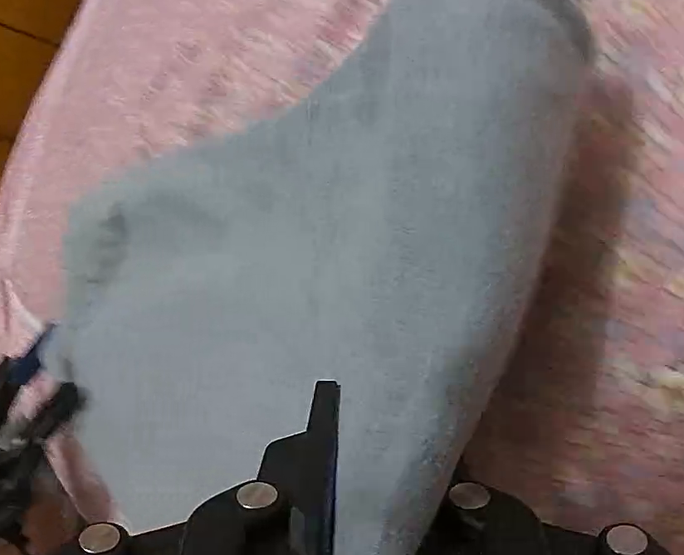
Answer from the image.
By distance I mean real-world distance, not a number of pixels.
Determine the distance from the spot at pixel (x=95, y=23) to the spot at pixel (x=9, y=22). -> Close to 146.5 centimetres.
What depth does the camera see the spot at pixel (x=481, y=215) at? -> It's 9.5 centimetres away.
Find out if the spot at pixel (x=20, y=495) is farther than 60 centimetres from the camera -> no
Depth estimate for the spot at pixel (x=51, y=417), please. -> Depth: 29.5 centimetres.
